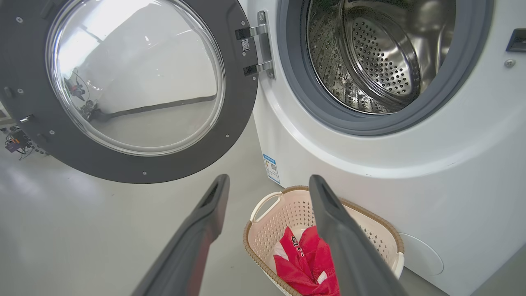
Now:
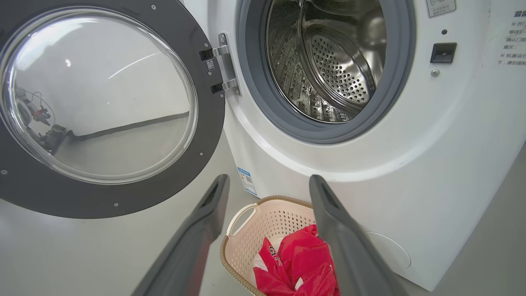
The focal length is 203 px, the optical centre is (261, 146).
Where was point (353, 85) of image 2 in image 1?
[395, 75]
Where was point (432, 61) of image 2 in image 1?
[508, 50]
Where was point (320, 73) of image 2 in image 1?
[359, 60]
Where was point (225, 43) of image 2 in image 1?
[264, 22]
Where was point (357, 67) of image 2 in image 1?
[402, 55]
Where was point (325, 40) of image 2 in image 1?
[368, 24]
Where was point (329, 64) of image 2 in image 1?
[370, 50]
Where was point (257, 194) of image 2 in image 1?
[281, 183]
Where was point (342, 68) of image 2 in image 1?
[384, 55]
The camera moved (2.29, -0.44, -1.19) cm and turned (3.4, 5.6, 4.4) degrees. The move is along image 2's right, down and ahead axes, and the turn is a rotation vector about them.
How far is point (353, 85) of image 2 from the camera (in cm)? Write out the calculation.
Same point in image 1: (395, 75)
Lens distortion: small
With the camera's turn undone = (395, 75) rotated by (-3.4, -5.6, -4.4) degrees = (361, 83)
Disparity in x = 361 - 353 = 8 px, too small to triangulate
Estimated depth ~ 63.3 cm
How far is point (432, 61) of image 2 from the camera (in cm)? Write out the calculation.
Same point in image 1: (508, 50)
Lens distortion: too large to triangulate
Estimated depth ~ 22.4 cm
